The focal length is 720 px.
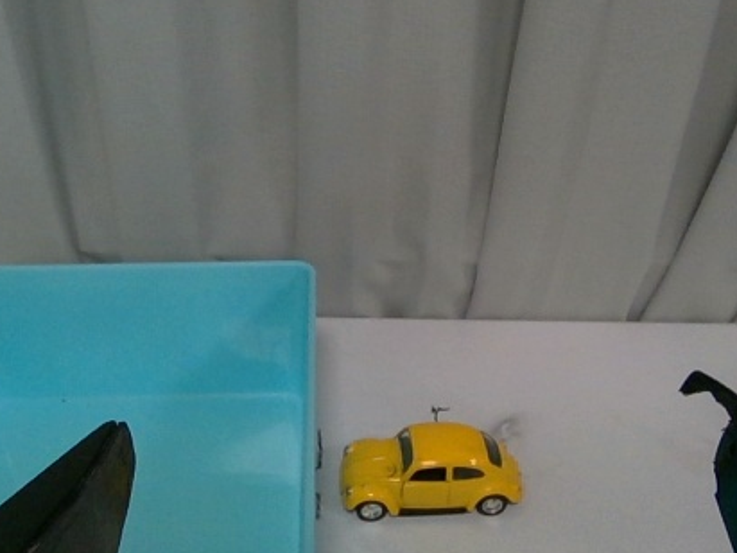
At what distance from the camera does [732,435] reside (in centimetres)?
9.8

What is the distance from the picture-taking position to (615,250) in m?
0.539

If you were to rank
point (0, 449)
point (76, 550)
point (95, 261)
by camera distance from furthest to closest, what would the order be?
point (95, 261) > point (0, 449) > point (76, 550)

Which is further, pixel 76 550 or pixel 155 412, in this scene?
pixel 155 412

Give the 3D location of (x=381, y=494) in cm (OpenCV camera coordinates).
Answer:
(0.7, 12.1, 39.9)

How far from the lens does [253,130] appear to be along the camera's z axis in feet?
1.579

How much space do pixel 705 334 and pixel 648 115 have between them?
20.6 centimetres

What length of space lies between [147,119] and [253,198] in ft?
0.299

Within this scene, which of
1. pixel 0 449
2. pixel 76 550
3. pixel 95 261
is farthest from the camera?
pixel 95 261

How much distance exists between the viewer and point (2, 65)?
0.436m

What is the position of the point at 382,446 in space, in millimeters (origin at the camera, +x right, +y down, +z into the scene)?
(8, 99, 421)

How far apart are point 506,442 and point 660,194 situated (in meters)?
0.206

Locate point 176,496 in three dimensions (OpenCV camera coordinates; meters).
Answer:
(-0.113, 0.129, 0.415)

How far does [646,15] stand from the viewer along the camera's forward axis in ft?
1.414

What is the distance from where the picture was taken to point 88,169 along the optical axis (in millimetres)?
497

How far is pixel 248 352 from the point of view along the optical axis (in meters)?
0.474

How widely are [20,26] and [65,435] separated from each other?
25.8 centimetres

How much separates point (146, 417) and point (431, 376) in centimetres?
20.1

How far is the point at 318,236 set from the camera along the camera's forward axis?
52.3 cm

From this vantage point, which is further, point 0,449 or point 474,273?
point 474,273

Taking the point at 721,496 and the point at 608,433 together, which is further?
the point at 608,433

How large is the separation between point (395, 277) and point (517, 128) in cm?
14.9

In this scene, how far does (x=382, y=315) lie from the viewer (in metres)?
0.579
